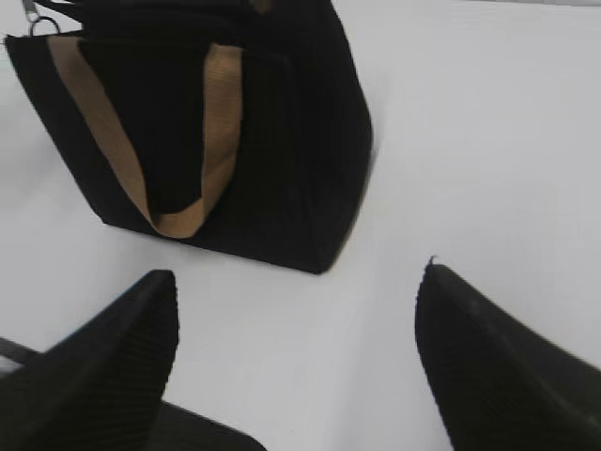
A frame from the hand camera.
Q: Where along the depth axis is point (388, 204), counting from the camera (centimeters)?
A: 42.2 centimeters
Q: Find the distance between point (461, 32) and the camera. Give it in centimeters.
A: 53.4 centimeters
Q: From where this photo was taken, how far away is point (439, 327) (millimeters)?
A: 106 millimeters
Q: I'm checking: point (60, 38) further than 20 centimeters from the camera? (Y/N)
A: Y
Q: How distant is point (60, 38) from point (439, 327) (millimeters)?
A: 326 millimeters
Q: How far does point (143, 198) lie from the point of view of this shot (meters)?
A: 0.381 meters
